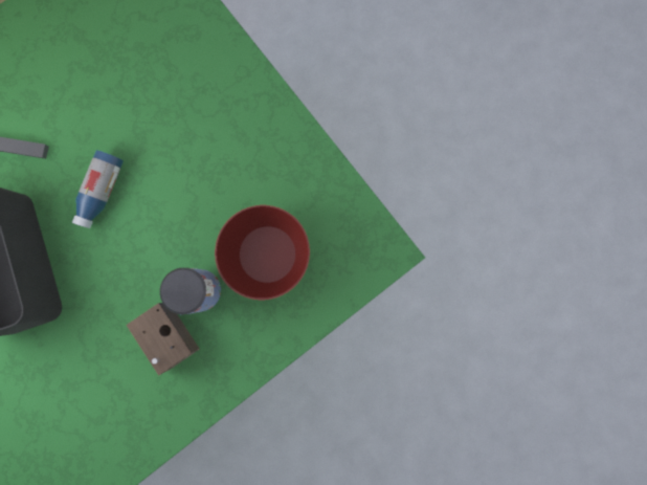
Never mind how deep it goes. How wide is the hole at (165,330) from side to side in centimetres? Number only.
2.0
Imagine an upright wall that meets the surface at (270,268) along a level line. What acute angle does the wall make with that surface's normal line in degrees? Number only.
0
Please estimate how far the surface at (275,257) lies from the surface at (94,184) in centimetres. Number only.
33.6
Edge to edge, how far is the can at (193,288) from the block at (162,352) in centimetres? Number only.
2.0
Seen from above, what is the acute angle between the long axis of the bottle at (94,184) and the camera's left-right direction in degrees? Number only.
70
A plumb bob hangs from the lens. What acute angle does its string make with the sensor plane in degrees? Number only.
85
